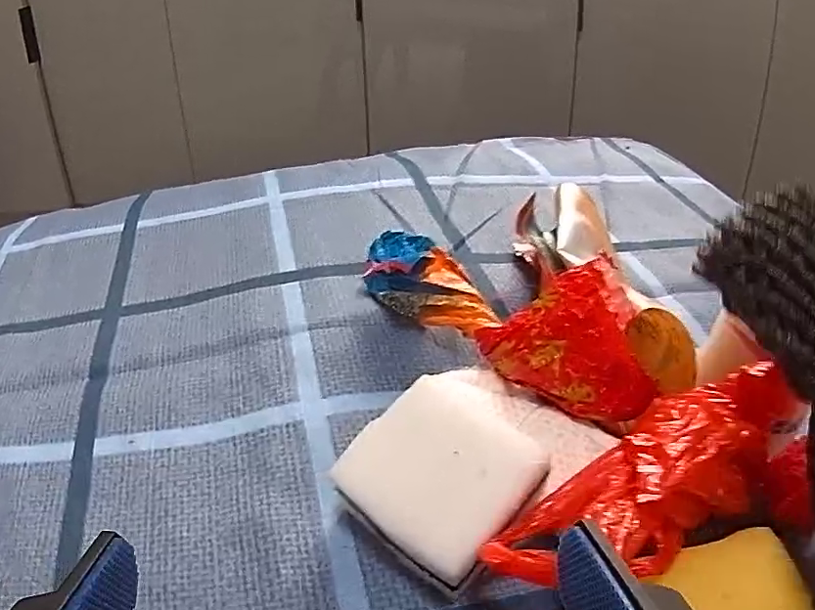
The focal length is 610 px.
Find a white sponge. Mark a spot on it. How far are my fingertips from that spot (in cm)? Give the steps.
Where the fingertips would meet: at (339, 528), depth ≈ 13.1 cm
White sponge: at (442, 479), depth ≈ 18.7 cm
Forward = object depth − fingertip depth = 18.7 − 13.1 = 5.6 cm
Right of the fingertips ≈ 3.2 cm
Down from the fingertips ≈ -0.1 cm
Distance = √(forward² + right² + down²) = √(5.6² + 3.2² + (-0.1)²) = 6.5 cm
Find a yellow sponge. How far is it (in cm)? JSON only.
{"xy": [755, 587], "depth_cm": 14.7}
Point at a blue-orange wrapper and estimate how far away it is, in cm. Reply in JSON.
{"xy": [418, 288], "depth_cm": 27.9}
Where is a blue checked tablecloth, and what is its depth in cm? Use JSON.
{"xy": [154, 415], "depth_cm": 26.4}
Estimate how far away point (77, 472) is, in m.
0.240
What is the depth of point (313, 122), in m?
1.222
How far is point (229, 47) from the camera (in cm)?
113.5
